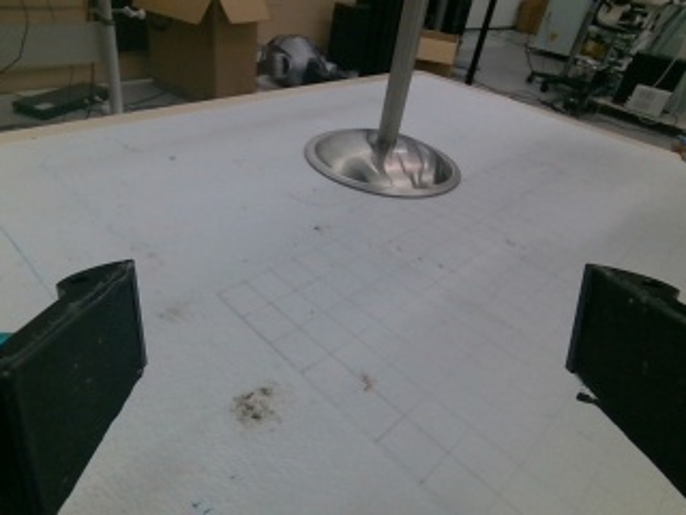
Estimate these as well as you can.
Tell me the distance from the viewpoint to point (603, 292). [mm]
It's 88 millimeters away.

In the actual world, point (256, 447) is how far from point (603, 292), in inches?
Close to 5.9 inches.

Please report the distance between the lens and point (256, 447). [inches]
Maybe 7.5 inches.

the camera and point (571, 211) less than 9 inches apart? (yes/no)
no

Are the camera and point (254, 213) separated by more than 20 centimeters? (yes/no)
yes

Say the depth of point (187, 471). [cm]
Depth: 17.7 centimeters.

